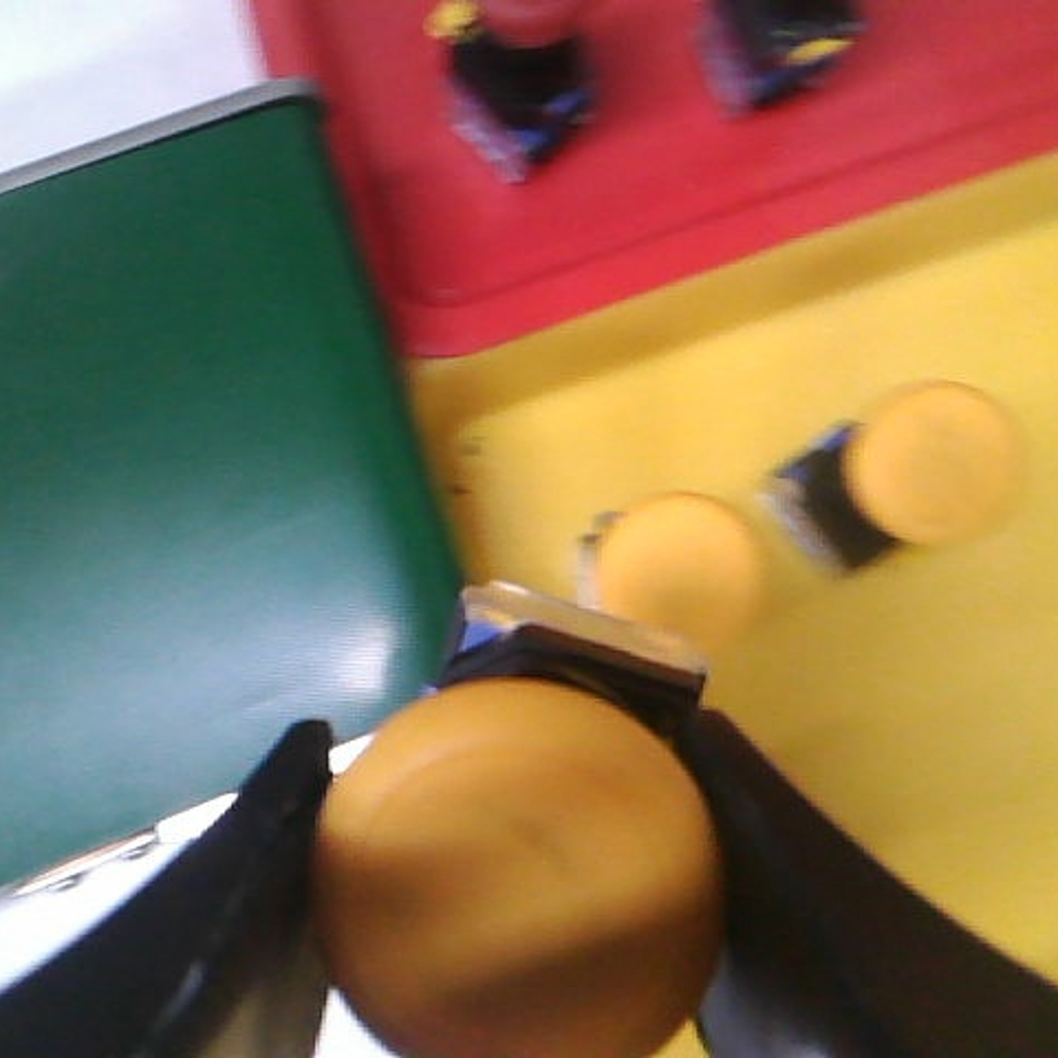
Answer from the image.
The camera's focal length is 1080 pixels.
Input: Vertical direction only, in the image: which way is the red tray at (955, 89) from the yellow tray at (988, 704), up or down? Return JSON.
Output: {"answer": "up"}
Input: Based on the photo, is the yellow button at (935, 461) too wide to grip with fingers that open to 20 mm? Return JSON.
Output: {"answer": true}
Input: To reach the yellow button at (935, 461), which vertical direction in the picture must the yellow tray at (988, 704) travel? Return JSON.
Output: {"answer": "up"}
